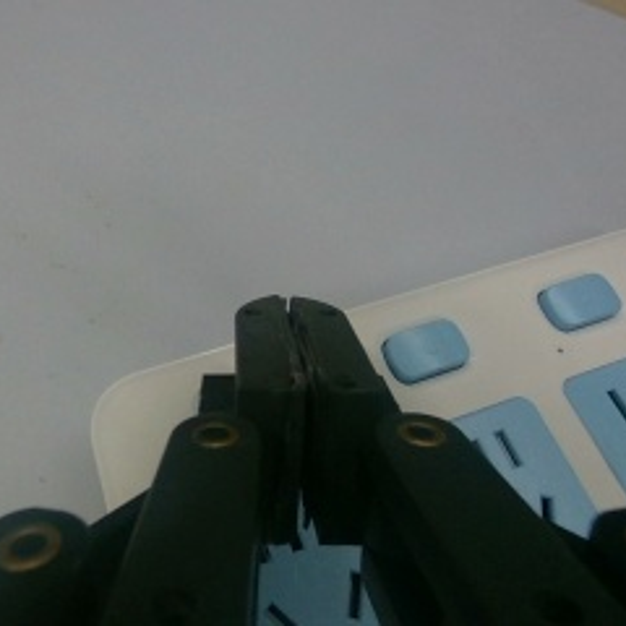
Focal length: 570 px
Prompt: A tight bounding box around the power strip at pixel (x=520, y=379) must grow to also include the blue button at pixel (x=426, y=350). Which side edge has to be pushed outward, the right or left one?
Response: Left

Prompt: If I exchange the positions of the blue button at pixel (x=426, y=350) and the power strip at pixel (x=520, y=379), which way does the blue button at pixel (x=426, y=350) travel in this photo, left or right?
Response: Right

